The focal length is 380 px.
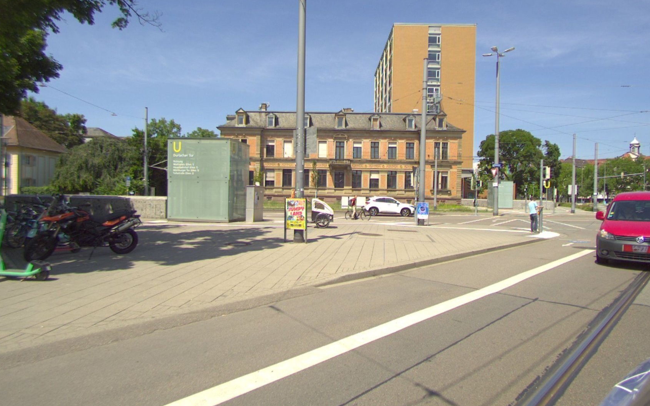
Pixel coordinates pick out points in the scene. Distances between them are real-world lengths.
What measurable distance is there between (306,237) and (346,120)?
157 feet

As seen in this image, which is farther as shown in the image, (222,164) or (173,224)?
(222,164)

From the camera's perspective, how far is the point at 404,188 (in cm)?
5601

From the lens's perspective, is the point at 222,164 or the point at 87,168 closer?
the point at 222,164

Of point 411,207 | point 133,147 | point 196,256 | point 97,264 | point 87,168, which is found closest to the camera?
point 97,264

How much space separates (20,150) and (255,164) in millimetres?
31792

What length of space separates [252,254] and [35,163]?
6085 centimetres

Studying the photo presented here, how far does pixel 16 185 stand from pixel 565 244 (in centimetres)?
6300

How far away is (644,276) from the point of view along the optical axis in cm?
767

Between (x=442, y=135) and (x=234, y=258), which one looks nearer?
(x=234, y=258)

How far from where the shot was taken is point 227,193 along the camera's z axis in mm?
18950

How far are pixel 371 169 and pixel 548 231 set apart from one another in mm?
38722

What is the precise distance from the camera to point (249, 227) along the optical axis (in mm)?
15255

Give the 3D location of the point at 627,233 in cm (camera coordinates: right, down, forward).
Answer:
(700, 67, 889)

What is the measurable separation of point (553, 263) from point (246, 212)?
1399 cm

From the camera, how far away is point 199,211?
19192 mm

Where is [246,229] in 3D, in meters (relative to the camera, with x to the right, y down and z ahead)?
(-3.00, 0.98, 14.42)

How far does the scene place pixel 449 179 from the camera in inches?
2176

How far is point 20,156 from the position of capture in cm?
5160

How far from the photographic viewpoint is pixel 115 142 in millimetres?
53473

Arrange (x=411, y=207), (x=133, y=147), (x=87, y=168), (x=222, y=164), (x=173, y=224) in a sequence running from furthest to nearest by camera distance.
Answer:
(x=133, y=147), (x=87, y=168), (x=411, y=207), (x=222, y=164), (x=173, y=224)

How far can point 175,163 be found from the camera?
1931 centimetres

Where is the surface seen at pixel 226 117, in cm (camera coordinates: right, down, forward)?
(-1532, -1276, 5878)
